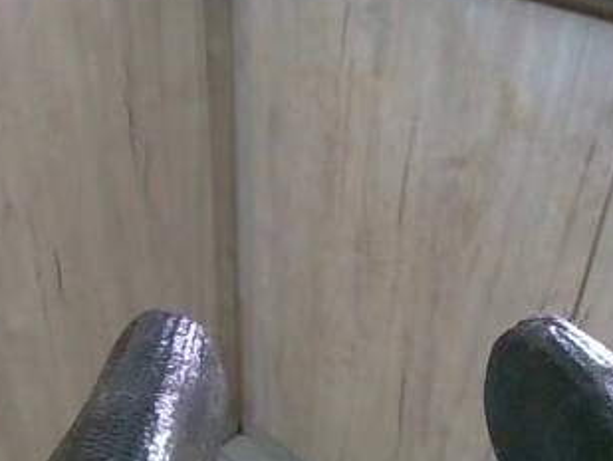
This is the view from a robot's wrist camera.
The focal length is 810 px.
Tell me how far into the scene the spot at pixel 496,132 sits, measured from the camera.
=> 553 millimeters
delta depth the spot at pixel 387,390 vs the spot at pixel 64,36?
=> 153 millimeters
Based on this photo, what's the distance between the spot at pixel 496,132 and the spot at pixel 385,229?
=> 145 millimeters
What's the range from the camera to the spot at pixel 135,138?
=> 672 millimeters
How far apart, point to point, are the spot at pixel 12,336 and the spot at pixel 120,293?
=> 102 millimeters
What's the distance between the spot at pixel 135,138 and the spot at pixel 387,390?
=> 323 millimeters
Depth estimate for the spot at pixel 120,293, please.
=> 716 millimeters
How far off is the spot at pixel 385,229 from whoever took this picture?
=> 666 millimeters
